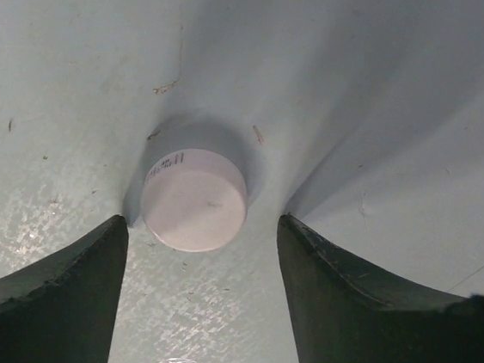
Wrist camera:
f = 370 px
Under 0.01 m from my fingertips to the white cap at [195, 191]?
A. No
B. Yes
A. No

